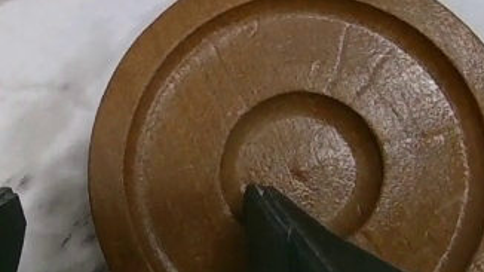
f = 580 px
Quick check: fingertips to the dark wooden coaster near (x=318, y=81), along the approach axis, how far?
22 millimeters
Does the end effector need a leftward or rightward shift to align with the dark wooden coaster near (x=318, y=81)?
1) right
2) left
1
